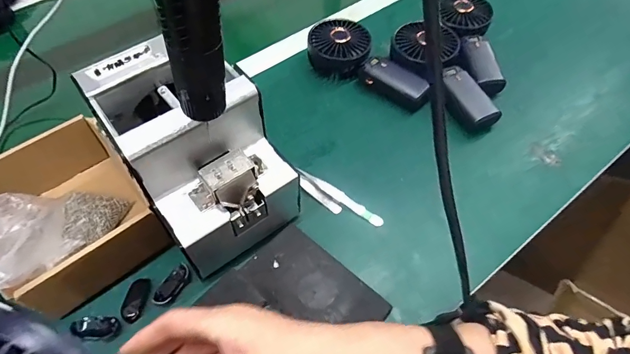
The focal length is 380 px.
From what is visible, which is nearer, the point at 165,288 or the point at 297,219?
the point at 165,288

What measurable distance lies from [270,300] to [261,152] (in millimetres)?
141

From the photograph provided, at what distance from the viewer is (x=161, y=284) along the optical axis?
370 mm

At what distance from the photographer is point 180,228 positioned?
32.4 cm

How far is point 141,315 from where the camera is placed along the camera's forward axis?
35.3 centimetres

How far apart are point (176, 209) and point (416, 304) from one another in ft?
0.795

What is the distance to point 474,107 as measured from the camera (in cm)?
49.1

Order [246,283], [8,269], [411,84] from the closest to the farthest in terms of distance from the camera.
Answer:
[8,269] < [246,283] < [411,84]

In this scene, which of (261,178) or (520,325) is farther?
(261,178)

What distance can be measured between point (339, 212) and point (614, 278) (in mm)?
955

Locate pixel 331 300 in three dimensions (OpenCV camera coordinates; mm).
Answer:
(15, 117, 359)

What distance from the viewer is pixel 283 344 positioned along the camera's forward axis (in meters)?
0.258

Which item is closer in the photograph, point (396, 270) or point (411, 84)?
point (396, 270)

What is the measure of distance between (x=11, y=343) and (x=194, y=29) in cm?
18.6

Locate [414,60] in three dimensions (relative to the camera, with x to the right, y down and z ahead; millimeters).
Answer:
(129, -152, 523)

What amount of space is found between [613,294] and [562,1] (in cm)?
76.0

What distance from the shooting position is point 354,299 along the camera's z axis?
14.19 inches

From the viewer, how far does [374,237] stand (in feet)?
1.344

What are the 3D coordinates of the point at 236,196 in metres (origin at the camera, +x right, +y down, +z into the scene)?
(-0.070, 0.017, 0.336)

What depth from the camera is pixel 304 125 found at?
19.69 inches

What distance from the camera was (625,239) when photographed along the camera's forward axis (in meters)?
0.925

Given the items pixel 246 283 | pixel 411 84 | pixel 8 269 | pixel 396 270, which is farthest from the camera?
pixel 411 84

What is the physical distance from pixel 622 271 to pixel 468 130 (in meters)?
0.799
